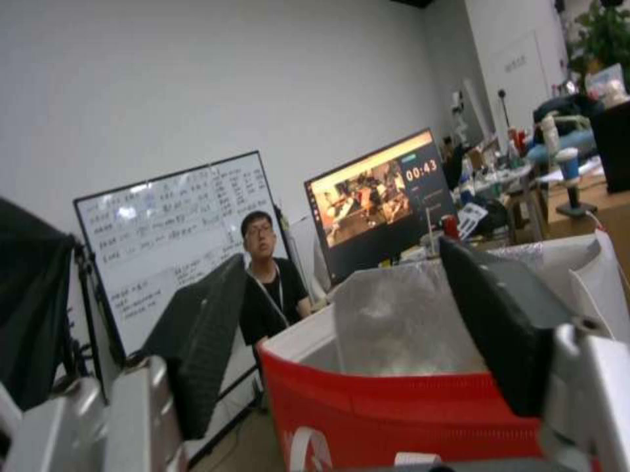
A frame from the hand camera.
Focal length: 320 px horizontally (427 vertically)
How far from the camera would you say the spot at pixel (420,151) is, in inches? approximately 55.5 in
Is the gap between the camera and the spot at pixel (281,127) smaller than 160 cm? no
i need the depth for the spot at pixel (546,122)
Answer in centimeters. approximately 209.6 cm
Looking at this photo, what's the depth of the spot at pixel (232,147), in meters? approximately 2.907 m
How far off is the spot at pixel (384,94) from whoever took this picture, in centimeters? approximately 453.2 cm
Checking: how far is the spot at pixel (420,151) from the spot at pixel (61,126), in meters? approximately 2.315 m
